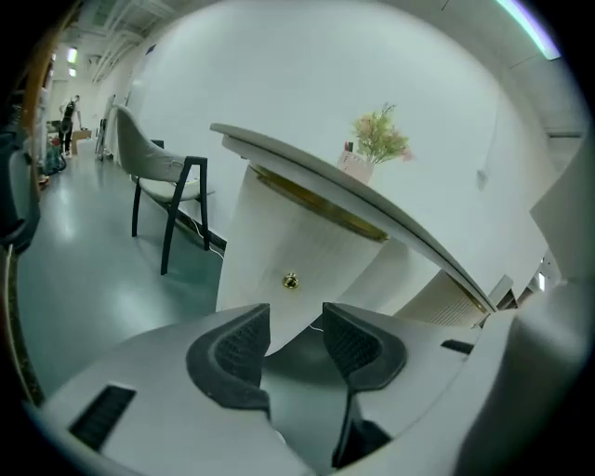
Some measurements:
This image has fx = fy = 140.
Input: Tell which is farther away: the spot at pixel (x=178, y=263) or the small brass knob located at (x=290, y=280).
Output: spot at pixel (x=178, y=263)
Input: How far do you reckon the small brass knob located at (x=290, y=280) is from the spot at pixel (x=426, y=200)? (in cm)
Output: 77.4
Input: Estimate the camera's range to the spot at pixel (x=270, y=220). (in cm)
Output: 21.1
